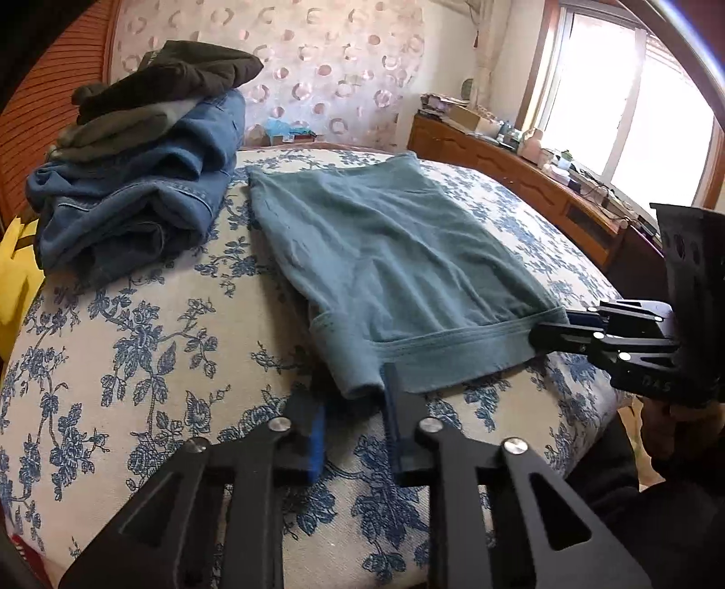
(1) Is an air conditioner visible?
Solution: No.
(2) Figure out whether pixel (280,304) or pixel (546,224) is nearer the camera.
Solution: Pixel (280,304).
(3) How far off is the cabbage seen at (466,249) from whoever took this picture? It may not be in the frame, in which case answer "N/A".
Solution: N/A
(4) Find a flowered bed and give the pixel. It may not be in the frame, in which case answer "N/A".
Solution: (136,340)
